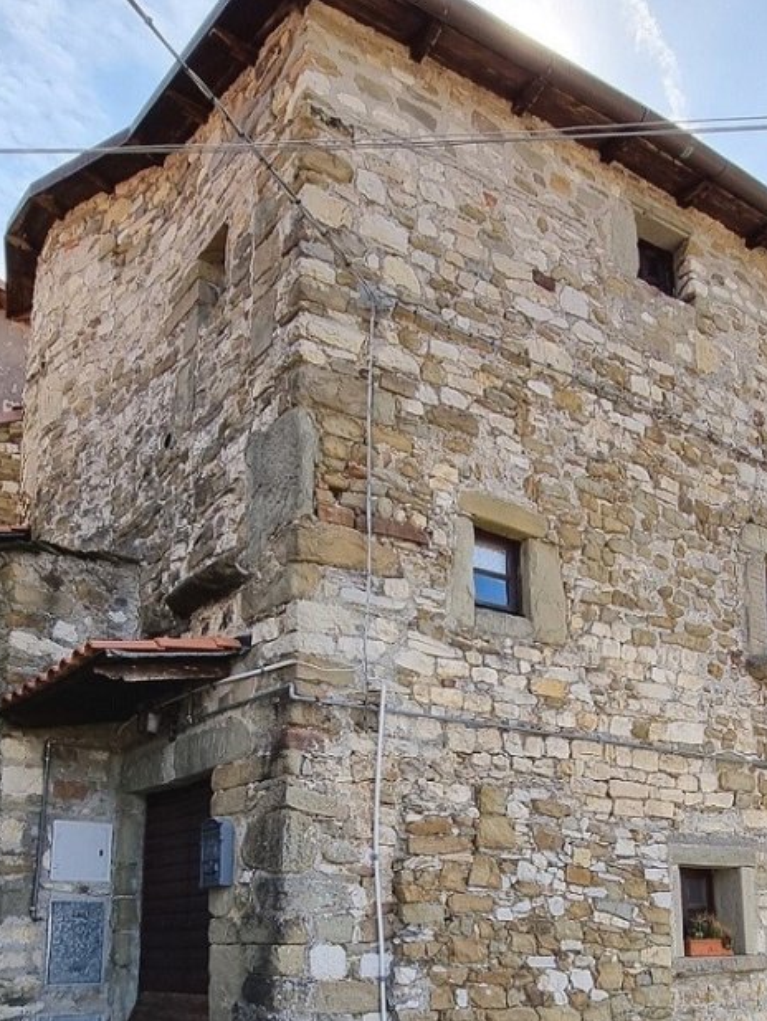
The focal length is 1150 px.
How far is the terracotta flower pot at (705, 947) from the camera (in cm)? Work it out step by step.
Edge pixels: (684, 948), (730, 947)
Physical span ≈ 28.3 cm
Span in pixels = √((730 − 684)² + (948 − 947)²) = 46 px
Distance from the camera = focal length × physical span / span in pixels = 1150 × 28.3 / 46 = 707.5 cm
